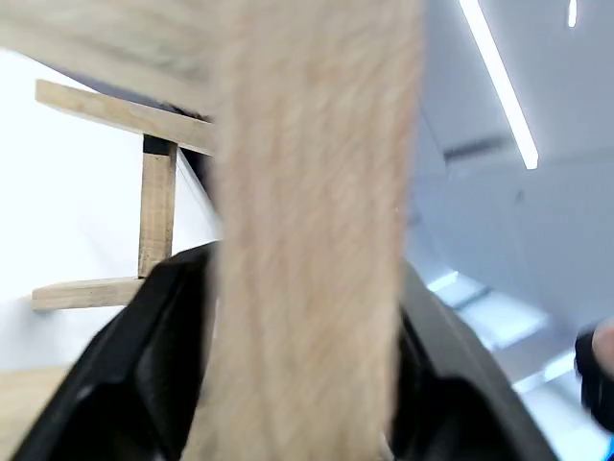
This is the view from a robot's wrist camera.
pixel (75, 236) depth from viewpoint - 303 millimeters
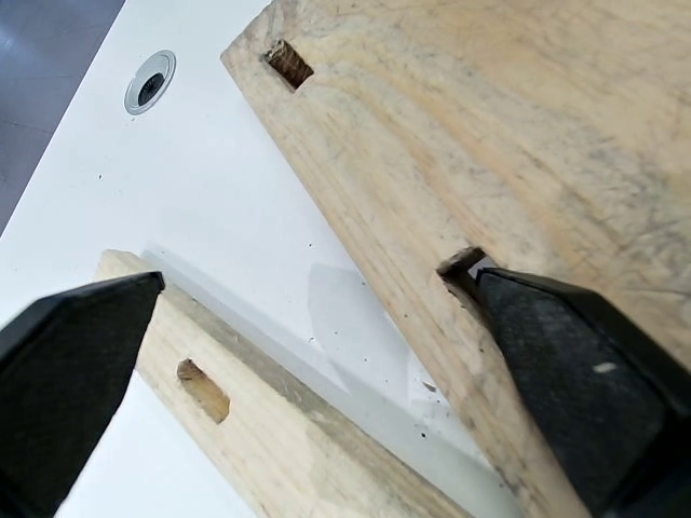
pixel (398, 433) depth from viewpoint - 107 millimeters
